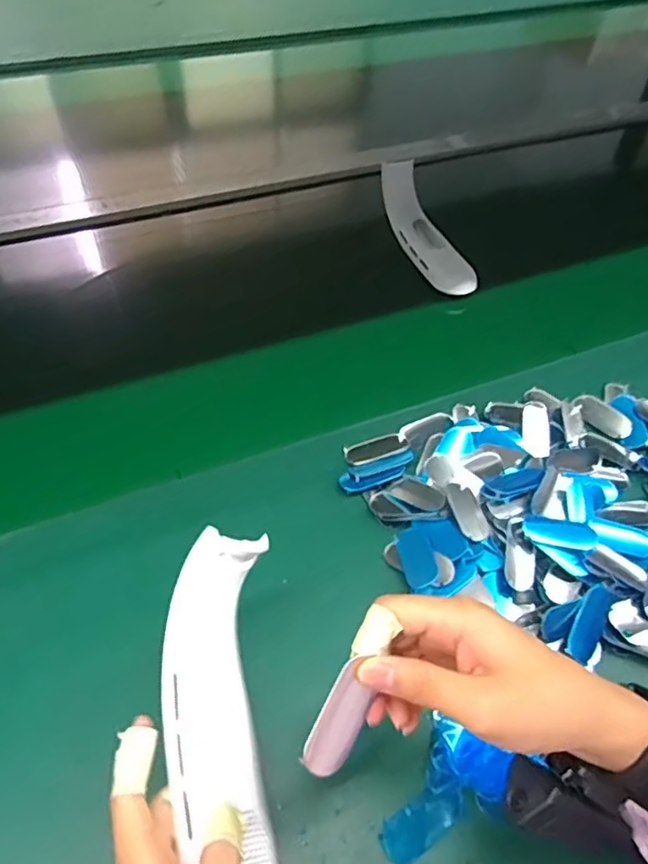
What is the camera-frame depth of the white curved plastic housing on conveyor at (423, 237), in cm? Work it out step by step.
Edges: (383, 163), (459, 297)
Physical size across the view ≈ 18.2 cm
Size in pixels = √((459 - 383)² + (297 - 163)²) = 154 px
Focal length ≈ 620 px
Distance from the camera = focal length · physical size / size in pixels = 620 · 18.2 / 154 = 73.3 cm
